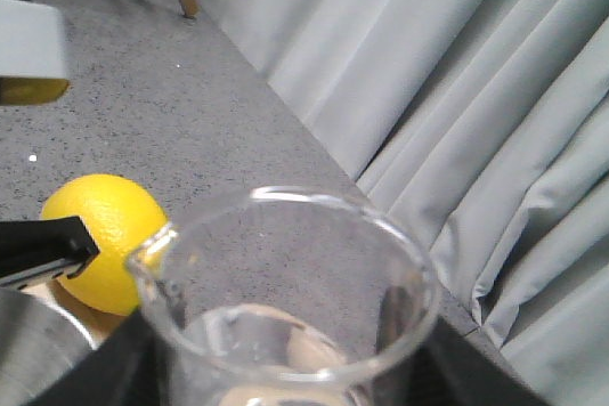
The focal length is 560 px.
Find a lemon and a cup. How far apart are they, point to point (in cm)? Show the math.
Lemon: at (120, 213), depth ≈ 29.4 cm
Cup: at (290, 302), depth ≈ 12.4 cm
Difference in the image plane ≈ 8.9 cm
Depth difference = 29.4 − 12.4 = 17.0 cm
Straight-line distance = √(difference in the image plane² + depth difference²) = √(8.9² + 17.0²) = 19.2 cm
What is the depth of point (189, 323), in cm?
11.6
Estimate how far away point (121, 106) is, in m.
0.514
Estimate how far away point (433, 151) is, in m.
0.574
